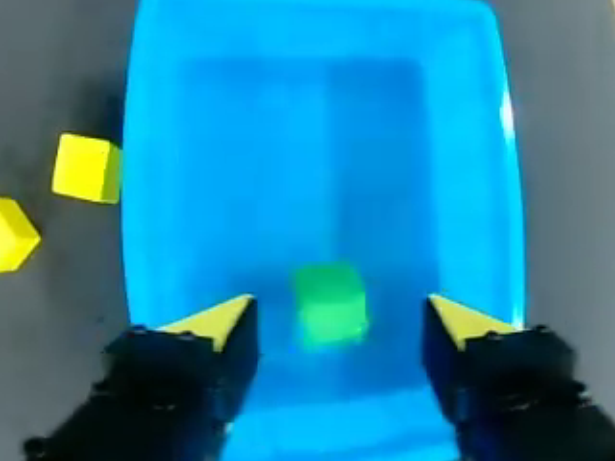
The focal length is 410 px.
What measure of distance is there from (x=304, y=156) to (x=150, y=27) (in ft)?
0.36

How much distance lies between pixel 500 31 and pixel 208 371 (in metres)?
0.28

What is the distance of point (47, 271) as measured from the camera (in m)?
0.21

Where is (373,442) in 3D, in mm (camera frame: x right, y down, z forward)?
(30, 111, 187)

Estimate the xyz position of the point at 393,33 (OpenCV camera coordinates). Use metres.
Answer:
(0.043, -0.101, 0.189)

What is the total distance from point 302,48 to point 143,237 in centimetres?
13.3

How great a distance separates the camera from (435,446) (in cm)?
17.4

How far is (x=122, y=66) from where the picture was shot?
21.1cm

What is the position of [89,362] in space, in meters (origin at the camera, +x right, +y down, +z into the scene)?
(-0.134, 0.086, 0.215)

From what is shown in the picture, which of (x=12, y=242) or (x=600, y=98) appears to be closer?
(x=12, y=242)

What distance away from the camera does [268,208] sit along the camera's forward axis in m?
0.22

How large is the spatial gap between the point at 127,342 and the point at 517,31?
30.2 cm

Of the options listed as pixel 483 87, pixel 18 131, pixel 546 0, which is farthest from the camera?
pixel 546 0

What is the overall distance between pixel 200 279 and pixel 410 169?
0.13 m

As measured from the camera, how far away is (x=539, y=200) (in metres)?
0.25

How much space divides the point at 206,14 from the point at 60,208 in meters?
0.14

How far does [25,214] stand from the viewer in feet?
0.68

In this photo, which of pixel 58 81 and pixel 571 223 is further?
pixel 571 223

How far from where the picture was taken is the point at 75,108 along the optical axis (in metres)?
0.21

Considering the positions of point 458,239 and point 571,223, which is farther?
point 571,223

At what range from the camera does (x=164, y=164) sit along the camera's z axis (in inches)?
7.41

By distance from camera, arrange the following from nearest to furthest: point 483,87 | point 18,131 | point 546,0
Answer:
point 483,87, point 18,131, point 546,0

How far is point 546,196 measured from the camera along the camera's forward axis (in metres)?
0.25
